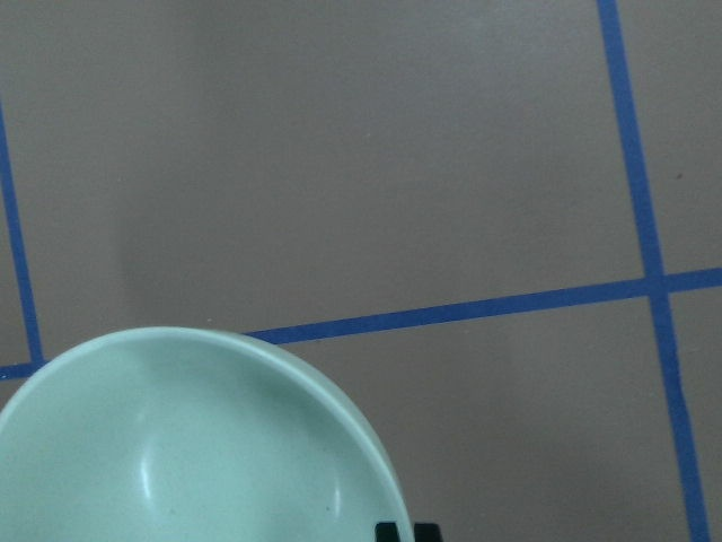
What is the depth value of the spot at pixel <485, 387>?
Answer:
approximately 30.3 cm
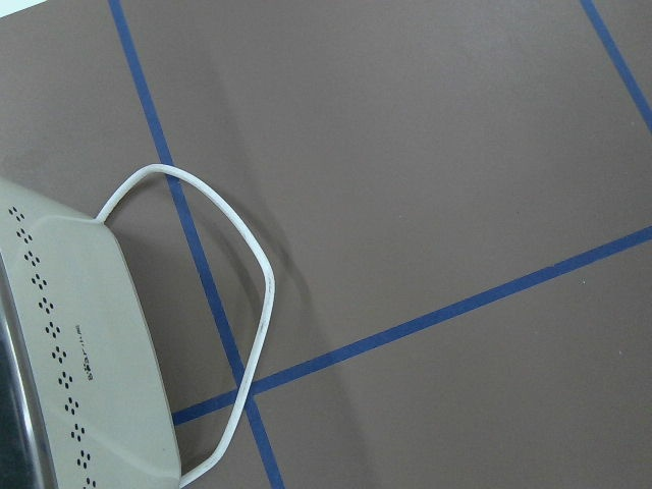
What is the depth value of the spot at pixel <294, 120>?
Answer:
approximately 41.3 cm
